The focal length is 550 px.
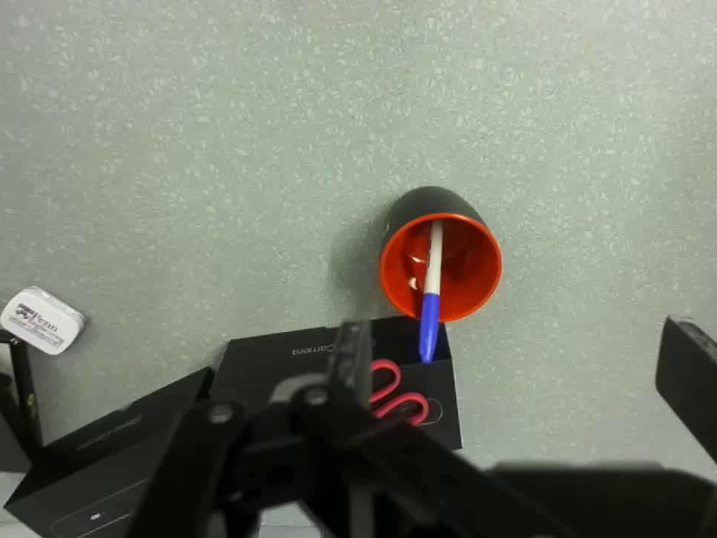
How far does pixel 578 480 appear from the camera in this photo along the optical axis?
0.296 feet

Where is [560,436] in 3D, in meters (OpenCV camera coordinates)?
(0.220, 0.183, 0.579)

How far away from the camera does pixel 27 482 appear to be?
551 mm

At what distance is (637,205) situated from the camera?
44.9 centimetres

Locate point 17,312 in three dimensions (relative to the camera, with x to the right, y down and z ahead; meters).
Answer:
(-0.301, 0.039, 0.514)

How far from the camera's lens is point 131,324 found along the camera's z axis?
1.754 feet

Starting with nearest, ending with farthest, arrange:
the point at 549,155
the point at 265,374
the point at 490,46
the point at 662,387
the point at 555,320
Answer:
the point at 662,387 → the point at 490,46 → the point at 549,155 → the point at 265,374 → the point at 555,320

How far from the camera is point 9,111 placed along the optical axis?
0.442 metres

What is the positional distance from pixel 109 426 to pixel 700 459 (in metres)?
0.631

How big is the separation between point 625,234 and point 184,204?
379 mm

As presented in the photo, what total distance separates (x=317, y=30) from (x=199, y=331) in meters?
0.294

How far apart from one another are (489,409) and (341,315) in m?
0.189

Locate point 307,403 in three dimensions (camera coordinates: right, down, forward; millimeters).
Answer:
(-10, 27, 113)

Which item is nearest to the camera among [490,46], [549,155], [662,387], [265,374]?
[662,387]

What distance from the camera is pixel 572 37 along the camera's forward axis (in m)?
0.395

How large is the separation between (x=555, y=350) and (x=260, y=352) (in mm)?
281

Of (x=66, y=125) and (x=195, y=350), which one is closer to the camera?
(x=66, y=125)

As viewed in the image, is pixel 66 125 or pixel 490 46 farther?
pixel 66 125

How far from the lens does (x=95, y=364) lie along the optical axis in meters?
0.558

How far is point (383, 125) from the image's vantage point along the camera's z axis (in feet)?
1.422

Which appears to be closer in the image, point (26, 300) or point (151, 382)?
point (26, 300)

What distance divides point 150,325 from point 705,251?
0.513 metres

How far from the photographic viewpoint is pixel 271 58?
41.4 cm
